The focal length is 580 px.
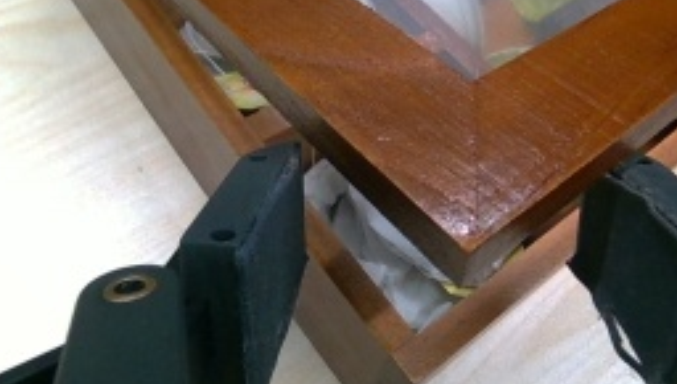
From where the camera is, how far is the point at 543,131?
0.08 meters

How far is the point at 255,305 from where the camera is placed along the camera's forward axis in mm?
75

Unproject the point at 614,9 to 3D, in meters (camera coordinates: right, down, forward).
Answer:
(0.050, -0.033, 0.098)

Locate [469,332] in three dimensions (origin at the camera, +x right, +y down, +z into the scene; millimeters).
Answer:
(26, 28, 114)

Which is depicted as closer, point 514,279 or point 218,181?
point 514,279

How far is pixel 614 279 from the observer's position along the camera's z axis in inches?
3.31

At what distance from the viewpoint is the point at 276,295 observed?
8.4 cm

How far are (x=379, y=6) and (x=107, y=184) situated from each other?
0.316 ft

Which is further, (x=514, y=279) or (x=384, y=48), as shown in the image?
(x=514, y=279)

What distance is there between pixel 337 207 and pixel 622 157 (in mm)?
74

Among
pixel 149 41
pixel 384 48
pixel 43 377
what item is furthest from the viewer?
pixel 149 41

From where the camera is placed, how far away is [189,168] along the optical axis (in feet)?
0.60

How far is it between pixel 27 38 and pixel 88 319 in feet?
0.57

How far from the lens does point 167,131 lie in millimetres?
180

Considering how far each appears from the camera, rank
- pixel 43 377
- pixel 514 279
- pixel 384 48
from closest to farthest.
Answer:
1. pixel 43 377
2. pixel 384 48
3. pixel 514 279

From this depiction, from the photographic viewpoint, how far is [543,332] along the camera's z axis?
6.61 inches

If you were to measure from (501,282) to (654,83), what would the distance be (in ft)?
0.17

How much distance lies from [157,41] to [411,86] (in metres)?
0.08

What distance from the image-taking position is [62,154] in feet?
0.60

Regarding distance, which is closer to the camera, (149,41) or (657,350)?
(657,350)

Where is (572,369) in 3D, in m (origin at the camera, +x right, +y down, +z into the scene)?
(0.068, 0.051, 0.163)

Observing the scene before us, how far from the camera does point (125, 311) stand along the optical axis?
0.07 metres

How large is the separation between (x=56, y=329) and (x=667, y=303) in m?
0.14
